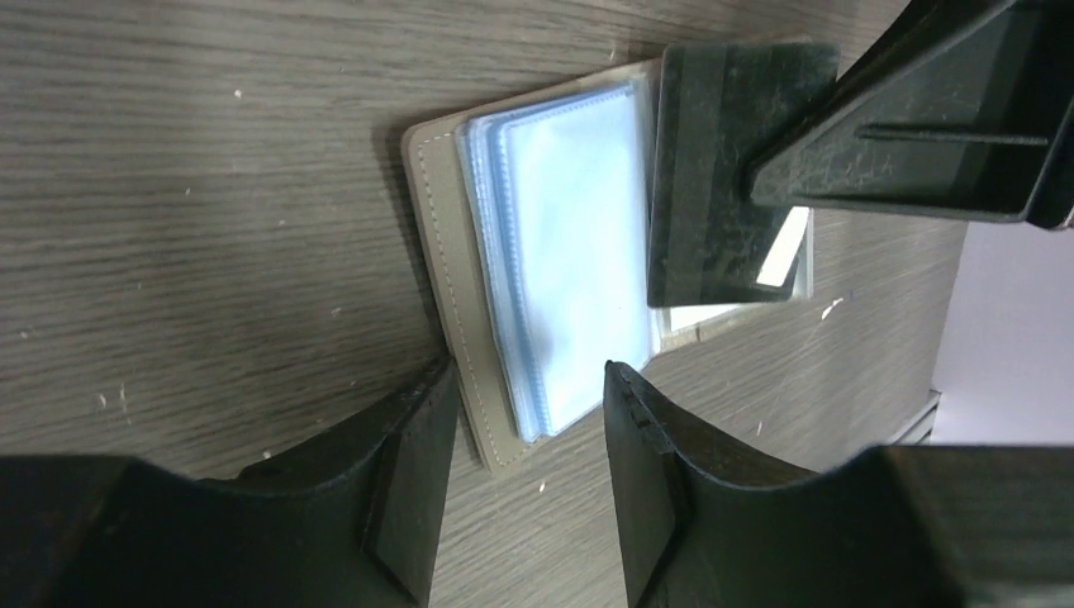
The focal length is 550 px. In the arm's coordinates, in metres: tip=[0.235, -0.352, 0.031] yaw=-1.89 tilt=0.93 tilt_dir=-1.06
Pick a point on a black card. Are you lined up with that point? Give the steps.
Black card: pixel (728, 177)
Spot straight below the gripper: (503, 363)
Offset right in the picture ≈ 0.073 m
Offset up in the picture ≈ 0.052 m
Picture right, in the arm's axes = (cos(yaw), sin(yaw)) = (cos(-1.89), sin(-1.89)) = (-0.314, -0.949)
Picture up, in the arm's axes = (-sin(yaw), cos(yaw)) = (0.949, -0.314)
Move = offset right * picture right + offset up * picture up = 0.073 * (-0.314, -0.949) + 0.052 * (0.949, -0.314) = (0.026, -0.086) m
Goal = tip + move = (0.235, -0.352) + (0.026, -0.086) = (0.261, -0.438) m
Length of the move = sqrt(0.026^2 + (-0.086)^2) = 0.090 m
Lined up (within 0.02 m)? 0.090 >= 0.02, so no
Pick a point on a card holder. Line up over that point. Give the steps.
Card holder: pixel (557, 279)
Spot straight below the gripper: (503, 363)
Offset right in the picture ≈ 0.017 m
Offset up in the picture ≈ 0.023 m
Picture right, in the arm's axes = (cos(yaw), sin(yaw)) = (cos(-1.89), sin(-1.89)) = (-0.314, -0.949)
Picture up, in the arm's axes = (-sin(yaw), cos(yaw)) = (0.949, -0.314)
Move = offset right * picture right + offset up * picture up = 0.017 * (-0.314, -0.949) + 0.023 * (0.949, -0.314) = (0.016, -0.023) m
Goal = tip + move = (0.235, -0.352) + (0.016, -0.023) = (0.251, -0.375) m
Length of the move = sqrt(0.016^2 + (-0.023)^2) = 0.028 m
Lined up before the move (within 0.02 m)? 0.028 >= 0.02, so no
